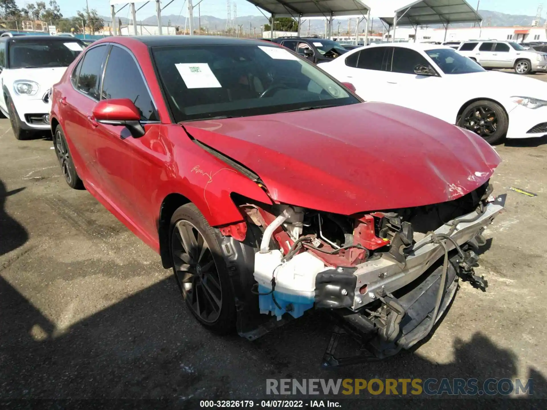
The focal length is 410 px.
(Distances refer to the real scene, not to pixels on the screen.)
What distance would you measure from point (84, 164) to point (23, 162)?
2785 millimetres

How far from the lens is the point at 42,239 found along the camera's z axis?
374 centimetres

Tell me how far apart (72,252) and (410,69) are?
654 centimetres

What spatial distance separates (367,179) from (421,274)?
601 millimetres

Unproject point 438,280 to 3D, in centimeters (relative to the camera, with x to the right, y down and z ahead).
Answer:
(95, 43, 236)

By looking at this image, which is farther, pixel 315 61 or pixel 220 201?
pixel 315 61

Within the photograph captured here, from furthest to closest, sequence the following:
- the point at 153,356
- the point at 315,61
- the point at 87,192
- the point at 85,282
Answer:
1. the point at 315,61
2. the point at 87,192
3. the point at 85,282
4. the point at 153,356

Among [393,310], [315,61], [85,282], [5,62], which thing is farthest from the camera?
[315,61]

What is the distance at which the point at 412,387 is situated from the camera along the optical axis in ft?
7.10

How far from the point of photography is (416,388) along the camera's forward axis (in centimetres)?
216

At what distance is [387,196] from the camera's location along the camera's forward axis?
6.38 ft

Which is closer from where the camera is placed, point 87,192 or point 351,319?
point 351,319

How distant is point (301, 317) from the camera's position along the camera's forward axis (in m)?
2.64

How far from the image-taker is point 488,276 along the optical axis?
124 inches

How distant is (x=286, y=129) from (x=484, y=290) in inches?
73.4

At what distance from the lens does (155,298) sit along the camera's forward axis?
2869mm

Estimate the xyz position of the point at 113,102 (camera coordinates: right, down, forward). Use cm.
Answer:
(-99, -64, 254)

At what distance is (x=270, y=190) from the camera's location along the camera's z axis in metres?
1.92

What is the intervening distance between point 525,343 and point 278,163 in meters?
1.86

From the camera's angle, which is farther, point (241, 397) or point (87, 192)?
point (87, 192)

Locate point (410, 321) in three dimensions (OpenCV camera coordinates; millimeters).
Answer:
(712, 607, 2139)

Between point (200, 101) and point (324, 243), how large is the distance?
1.31m

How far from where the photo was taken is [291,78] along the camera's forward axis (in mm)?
3303
